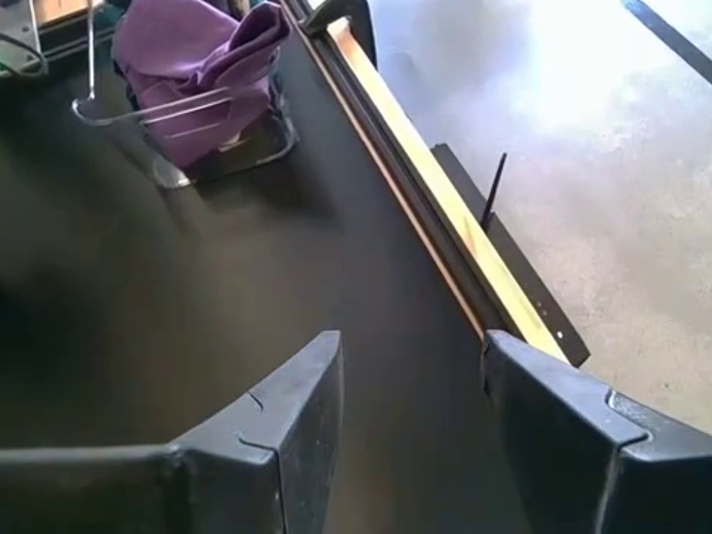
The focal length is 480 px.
Who's closer to the camera, point (x=230, y=143) or point (x=660, y=97)?
Answer:
point (x=230, y=143)
What depth would a depth sensor at the camera report for point (x=699, y=241) (cm)? Roughly is fine.
Answer:
roughly 130 cm
Estimate the real-world distance between point (x=491, y=260) and point (x=230, y=143). In cm, please. Roughly is fine.
Answer:
roughly 25 cm
which of point (x=702, y=144) and point (x=491, y=260) does the camera see from farther away
Answer:
point (x=702, y=144)
i need the depth for point (x=356, y=218)
In cm, please. Roughly is fine.
Answer:
roughly 43 cm
I'm wondering how far point (x=356, y=218) is from point (x=699, y=241). In cm, please. Roughly is fine.
Answer:
roughly 128 cm
What's the range from the camera to point (x=88, y=135) (cm)? Roughly is fine.
Answer:
roughly 52 cm
Tell me how far it is between point (x=88, y=135) and point (x=660, y=97). In cm, please. Roughly is fine.
Answer:
roughly 168 cm
